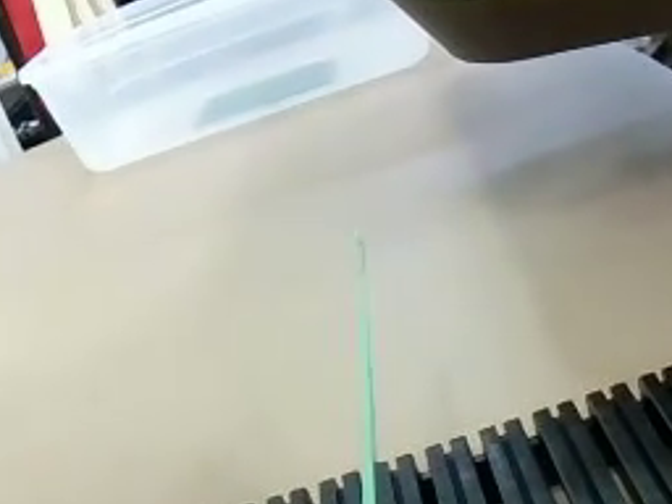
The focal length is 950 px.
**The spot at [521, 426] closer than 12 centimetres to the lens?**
no

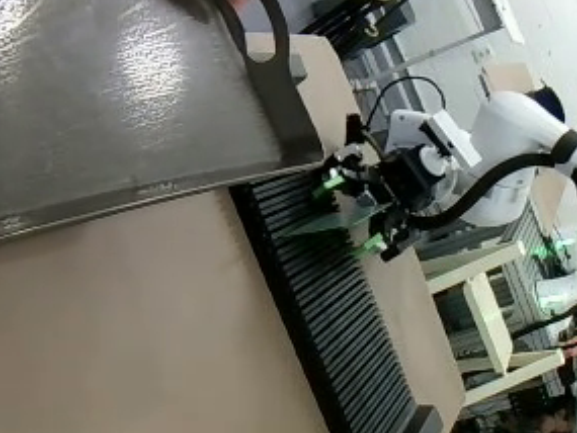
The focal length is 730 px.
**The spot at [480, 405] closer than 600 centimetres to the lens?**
yes

